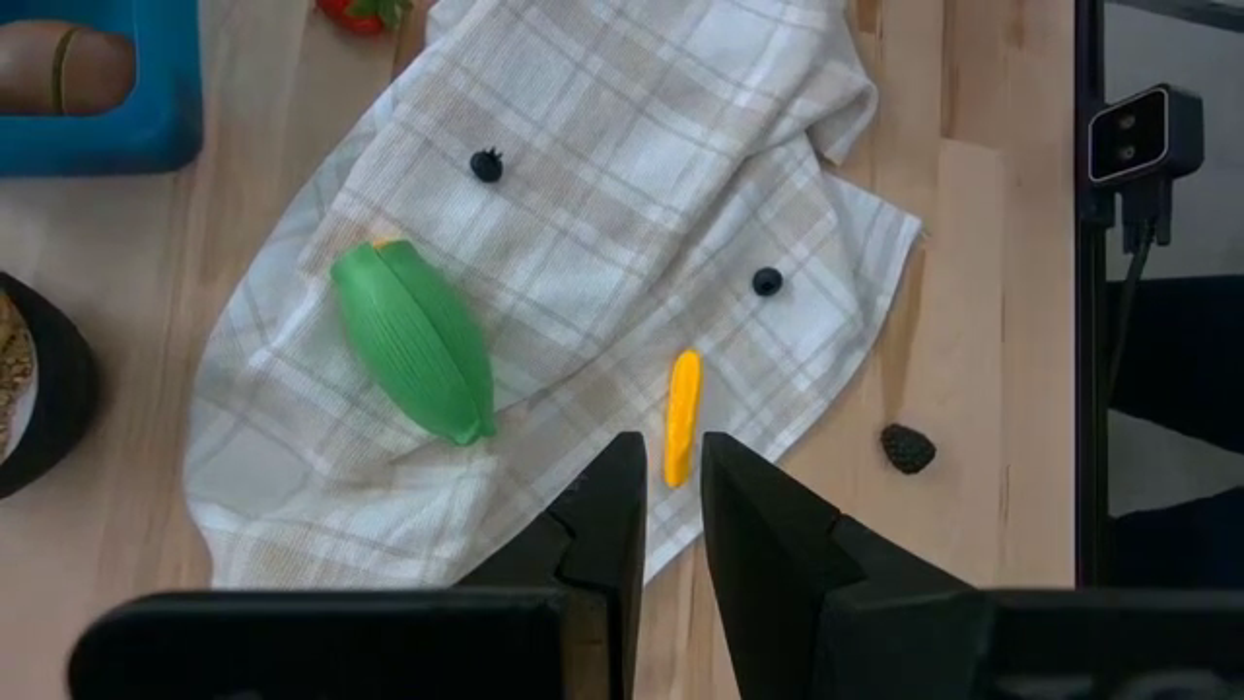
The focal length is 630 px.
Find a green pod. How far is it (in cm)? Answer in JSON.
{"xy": [413, 329], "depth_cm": 24.1}
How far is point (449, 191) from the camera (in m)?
0.28
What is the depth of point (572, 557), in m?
0.06
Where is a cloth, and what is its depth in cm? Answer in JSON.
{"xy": [657, 107], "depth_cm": 32.1}
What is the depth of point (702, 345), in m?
0.32
